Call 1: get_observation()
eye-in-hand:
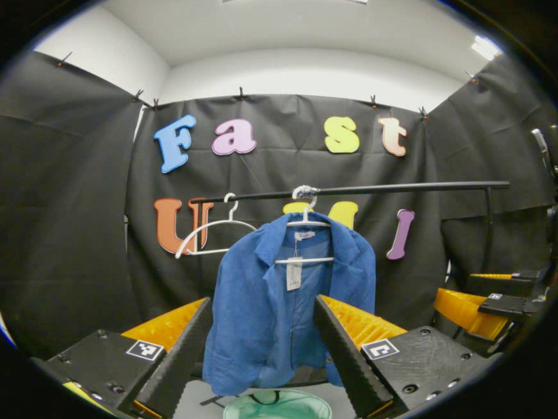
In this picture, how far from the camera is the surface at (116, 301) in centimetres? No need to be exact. ~64 cm
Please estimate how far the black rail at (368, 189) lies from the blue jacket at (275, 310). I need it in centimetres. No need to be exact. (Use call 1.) ~33 cm
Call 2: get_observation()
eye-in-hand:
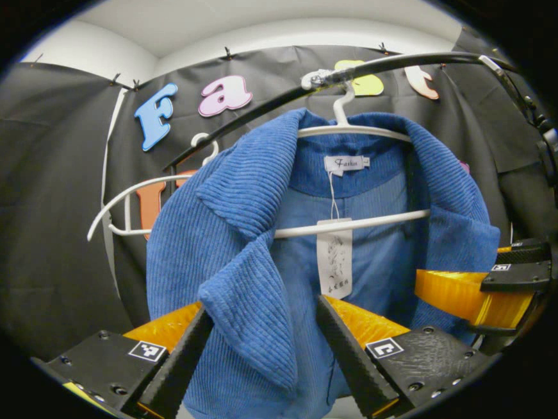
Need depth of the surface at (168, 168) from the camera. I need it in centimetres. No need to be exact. ~43 cm
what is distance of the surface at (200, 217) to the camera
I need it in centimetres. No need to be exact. ~14 cm
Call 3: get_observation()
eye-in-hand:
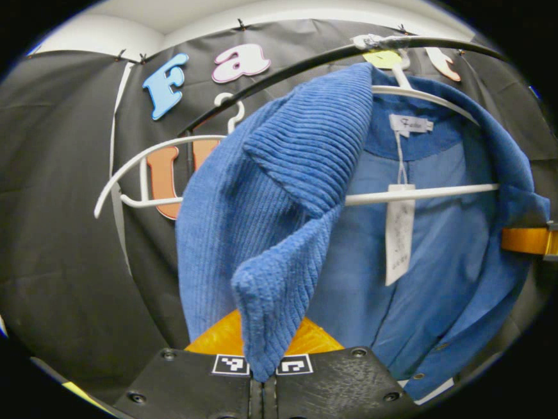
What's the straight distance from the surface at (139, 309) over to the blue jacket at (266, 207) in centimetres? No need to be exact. ~87 cm
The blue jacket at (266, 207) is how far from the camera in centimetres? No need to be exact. ~10 cm
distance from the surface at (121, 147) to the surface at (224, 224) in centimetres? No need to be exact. ~82 cm
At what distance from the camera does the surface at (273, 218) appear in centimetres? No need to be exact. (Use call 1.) ~90 cm
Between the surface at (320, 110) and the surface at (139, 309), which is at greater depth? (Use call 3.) the surface at (139, 309)
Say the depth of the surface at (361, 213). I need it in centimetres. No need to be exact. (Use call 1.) ~86 cm
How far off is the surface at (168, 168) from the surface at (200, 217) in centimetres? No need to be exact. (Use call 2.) ~38 cm
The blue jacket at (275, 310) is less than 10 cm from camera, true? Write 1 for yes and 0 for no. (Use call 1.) 0
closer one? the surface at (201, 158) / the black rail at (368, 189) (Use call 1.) the black rail at (368, 189)
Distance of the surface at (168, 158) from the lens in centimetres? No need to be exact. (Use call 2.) ~65 cm
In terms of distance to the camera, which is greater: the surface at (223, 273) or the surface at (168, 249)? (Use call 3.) the surface at (168, 249)
